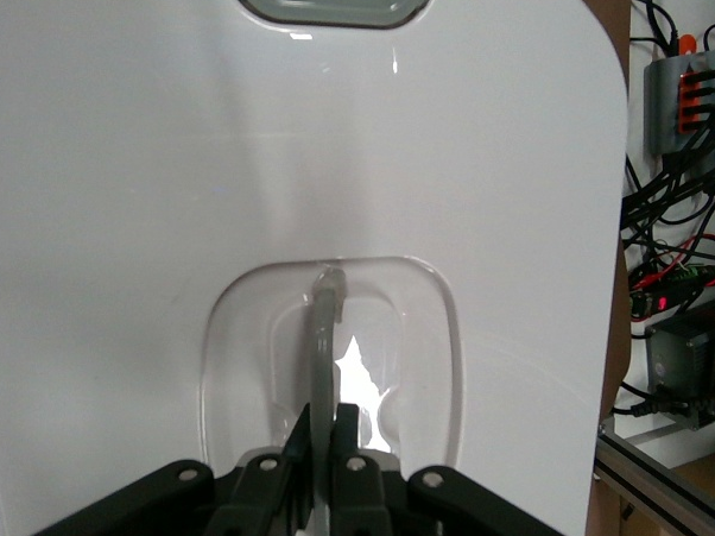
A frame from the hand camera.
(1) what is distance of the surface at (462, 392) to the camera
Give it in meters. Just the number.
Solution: 0.175
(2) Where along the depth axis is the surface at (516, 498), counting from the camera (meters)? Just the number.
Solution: 0.193
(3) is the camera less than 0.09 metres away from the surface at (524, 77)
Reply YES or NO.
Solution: NO
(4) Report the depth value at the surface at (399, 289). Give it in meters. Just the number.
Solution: 0.165
